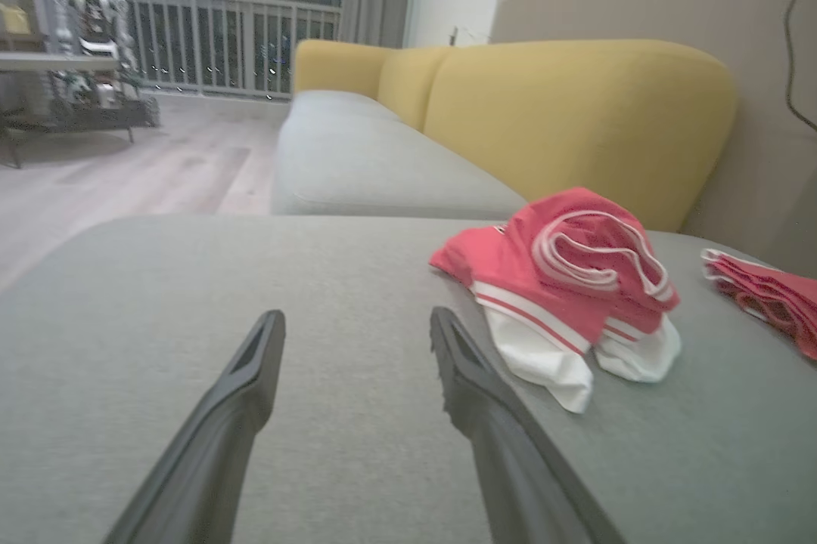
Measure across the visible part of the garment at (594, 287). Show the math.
Actual size ~ 13.5 cm
Edge pixels: (493, 342), (654, 255)
Size in pixels = sqrt((654 - 493)**2 + (342 - 255)**2) = 183 px
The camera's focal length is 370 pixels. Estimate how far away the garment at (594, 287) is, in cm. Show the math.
Distance = focal length * actual size / size in pixels = 370 * 13.5 / 183 = 27.3 cm
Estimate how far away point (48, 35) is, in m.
2.431
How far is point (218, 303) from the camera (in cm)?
31.2
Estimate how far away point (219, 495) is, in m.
0.062
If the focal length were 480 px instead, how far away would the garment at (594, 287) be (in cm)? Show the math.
Distance = focal length * actual size / size in pixels = 480 * 13.5 / 183 = 35.4 cm
